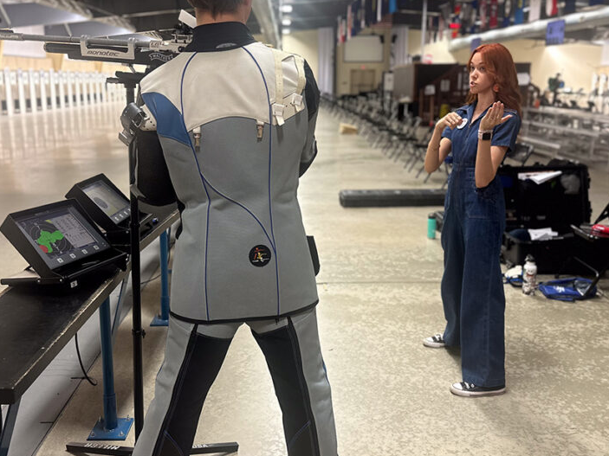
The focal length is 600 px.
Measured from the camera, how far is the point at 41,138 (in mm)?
13208

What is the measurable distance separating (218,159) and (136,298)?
658 millimetres

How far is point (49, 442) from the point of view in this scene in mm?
2277

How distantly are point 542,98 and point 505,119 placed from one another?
20272 mm

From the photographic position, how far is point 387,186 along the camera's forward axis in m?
8.16

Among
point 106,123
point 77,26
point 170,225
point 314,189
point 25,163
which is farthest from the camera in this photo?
point 77,26

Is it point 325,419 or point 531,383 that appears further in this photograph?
point 531,383

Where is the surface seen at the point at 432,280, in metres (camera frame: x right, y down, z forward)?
(0.89, 0.37, 4.19)

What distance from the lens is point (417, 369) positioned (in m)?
2.88

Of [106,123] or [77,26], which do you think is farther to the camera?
[77,26]

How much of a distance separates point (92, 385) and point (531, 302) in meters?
2.64

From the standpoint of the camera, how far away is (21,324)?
1.64 meters

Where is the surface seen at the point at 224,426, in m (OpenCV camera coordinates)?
(-0.31, 0.78, 2.39)

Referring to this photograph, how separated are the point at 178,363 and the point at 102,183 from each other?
4.66 feet

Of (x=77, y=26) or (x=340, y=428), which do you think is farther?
(x=77, y=26)

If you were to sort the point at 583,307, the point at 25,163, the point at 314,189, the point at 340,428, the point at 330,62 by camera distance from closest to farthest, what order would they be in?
the point at 340,428
the point at 583,307
the point at 314,189
the point at 25,163
the point at 330,62

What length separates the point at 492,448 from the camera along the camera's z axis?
2252 millimetres

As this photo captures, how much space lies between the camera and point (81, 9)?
15.1 metres

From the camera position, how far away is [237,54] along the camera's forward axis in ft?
4.23

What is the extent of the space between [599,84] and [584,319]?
89.9ft

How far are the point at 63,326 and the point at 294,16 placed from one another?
2669 centimetres

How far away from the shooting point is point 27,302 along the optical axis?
1805 millimetres

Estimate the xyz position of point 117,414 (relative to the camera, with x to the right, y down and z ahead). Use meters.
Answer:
(-0.75, 0.75, 2.44)
